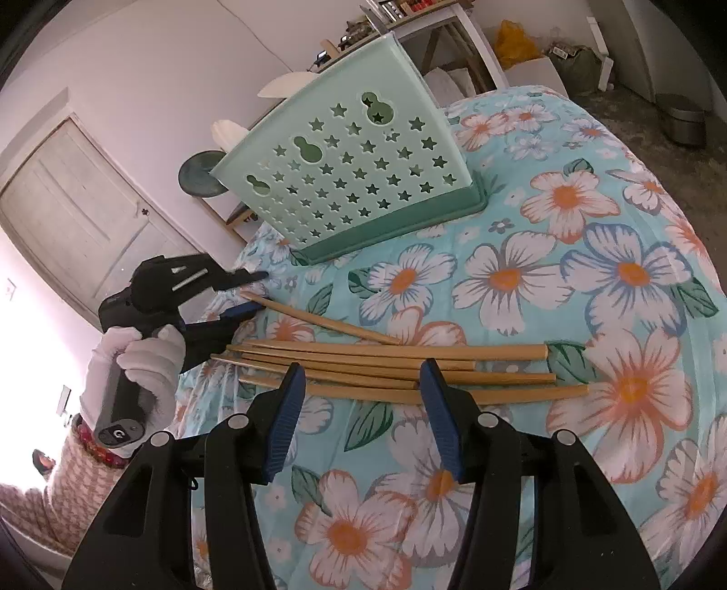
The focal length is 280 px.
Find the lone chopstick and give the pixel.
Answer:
[318, 320]

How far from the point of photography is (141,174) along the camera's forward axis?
4.048ft

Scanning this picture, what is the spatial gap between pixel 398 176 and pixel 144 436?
269 mm

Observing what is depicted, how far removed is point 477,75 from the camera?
40.59 inches

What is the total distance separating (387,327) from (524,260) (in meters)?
0.090

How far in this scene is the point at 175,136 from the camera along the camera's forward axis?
1327mm

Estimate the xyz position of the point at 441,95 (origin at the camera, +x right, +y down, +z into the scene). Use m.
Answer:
(0.417, -1.041, 1.104)

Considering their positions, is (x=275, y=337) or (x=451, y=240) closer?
(x=451, y=240)

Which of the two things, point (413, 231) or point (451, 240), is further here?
point (413, 231)

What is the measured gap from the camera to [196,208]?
1542 mm

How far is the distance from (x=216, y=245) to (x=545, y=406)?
6.393 feet

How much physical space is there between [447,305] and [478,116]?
0.242m

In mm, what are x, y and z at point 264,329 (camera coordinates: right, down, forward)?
(-87, 27, 244)

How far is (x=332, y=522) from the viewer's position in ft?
0.351

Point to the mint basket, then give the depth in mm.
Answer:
(346, 177), 194 mm

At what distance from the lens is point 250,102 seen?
167.0 cm

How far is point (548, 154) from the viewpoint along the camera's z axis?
16.2 centimetres

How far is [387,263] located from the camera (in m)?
0.206

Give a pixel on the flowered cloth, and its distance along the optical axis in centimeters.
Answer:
[591, 254], 10.6 centimeters

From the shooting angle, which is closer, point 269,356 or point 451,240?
point 451,240
